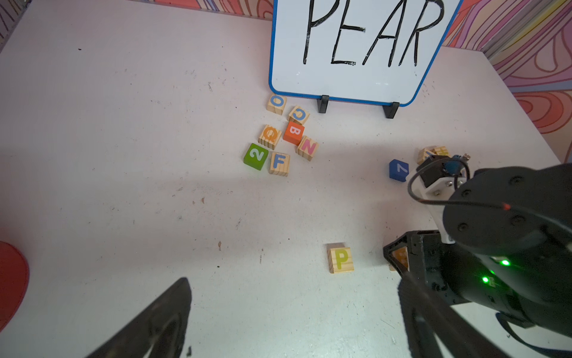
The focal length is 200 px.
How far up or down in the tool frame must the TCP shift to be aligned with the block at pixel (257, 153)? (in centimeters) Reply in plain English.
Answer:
The up/down move of the end effector in its own frame that lines it up with the block at pixel (257, 153) is 2.4 centimeters down.
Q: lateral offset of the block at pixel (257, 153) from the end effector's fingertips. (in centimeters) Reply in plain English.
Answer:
The left/right displacement of the block at pixel (257, 153) relative to the tool tip is 4.6 centimeters to the left.
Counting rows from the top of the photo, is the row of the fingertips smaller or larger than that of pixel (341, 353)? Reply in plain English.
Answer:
The row number is smaller for the fingertips.
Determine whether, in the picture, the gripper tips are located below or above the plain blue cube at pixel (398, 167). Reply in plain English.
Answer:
In the picture, the gripper tips are below the plain blue cube at pixel (398, 167).
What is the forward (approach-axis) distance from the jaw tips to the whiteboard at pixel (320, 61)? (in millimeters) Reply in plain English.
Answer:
The axial distance from the jaws to the whiteboard at pixel (320, 61) is 327 millimeters.
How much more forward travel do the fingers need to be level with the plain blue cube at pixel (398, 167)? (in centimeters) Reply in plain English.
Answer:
For the fingertips to be even with the plain blue cube at pixel (398, 167), the arm must advance 26.3 centimeters.
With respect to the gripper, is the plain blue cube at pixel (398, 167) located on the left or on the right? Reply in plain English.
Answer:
From the hand's current position, the plain blue cube at pixel (398, 167) is to the right.
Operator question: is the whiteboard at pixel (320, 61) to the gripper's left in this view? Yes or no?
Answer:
no
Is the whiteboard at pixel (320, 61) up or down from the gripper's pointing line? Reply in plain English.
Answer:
In the tool frame, the vertical direction toward the whiteboard at pixel (320, 61) is up.
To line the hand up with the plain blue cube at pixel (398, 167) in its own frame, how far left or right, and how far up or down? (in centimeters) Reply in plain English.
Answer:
The in-plane displacement from the gripper axis to the plain blue cube at pixel (398, 167) amounts to 19.8 centimeters to the right and 6.0 centimeters down.
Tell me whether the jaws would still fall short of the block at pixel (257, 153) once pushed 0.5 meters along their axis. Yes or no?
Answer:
no
